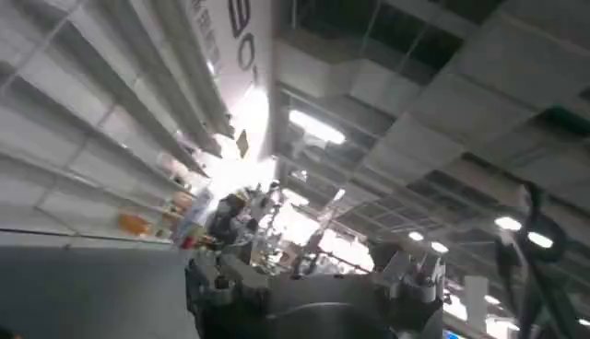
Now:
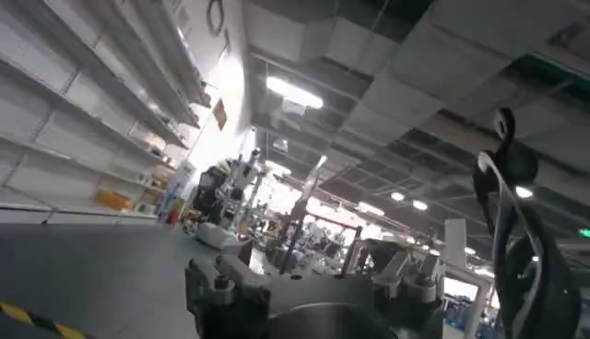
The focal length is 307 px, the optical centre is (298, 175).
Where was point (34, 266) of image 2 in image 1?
[51, 297]
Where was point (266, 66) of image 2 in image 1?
[291, 100]
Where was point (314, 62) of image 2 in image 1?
[338, 99]
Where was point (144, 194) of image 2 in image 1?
[163, 220]
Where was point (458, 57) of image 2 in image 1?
[483, 105]
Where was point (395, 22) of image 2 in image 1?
[420, 66]
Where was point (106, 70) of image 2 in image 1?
[140, 105]
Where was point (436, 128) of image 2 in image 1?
[458, 171]
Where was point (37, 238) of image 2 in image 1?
[57, 263]
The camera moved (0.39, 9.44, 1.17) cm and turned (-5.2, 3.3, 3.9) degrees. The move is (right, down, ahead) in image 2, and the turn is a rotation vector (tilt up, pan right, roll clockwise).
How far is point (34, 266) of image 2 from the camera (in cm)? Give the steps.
In image 1: (51, 297)
Lens distortion: small
Without the rotation = (51, 297) rotated by (5.2, -3.3, -3.9) degrees = (38, 288)
Disparity in y = 288 - 266 = 22 px
Pixels from centre = 288 - 175 = 113 px
Depth = (focal length · move down - pixels from centre · move ahead) / disparity = (307 · 9.44 - 113 · 1.17) / 22 = (2898.08 - 132.21) / 22 = 2765.87 / 22 = 125.7 cm
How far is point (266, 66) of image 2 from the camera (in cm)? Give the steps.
In image 1: (291, 100)
Lens distortion: small
Without the rotation = (291, 100) rotated by (5.2, -3.3, -3.9) degrees = (267, 71)
Disparity in y = 71 - 66 = 5 px, too small to triangulate
Depth by eye ≈ 644.2 cm
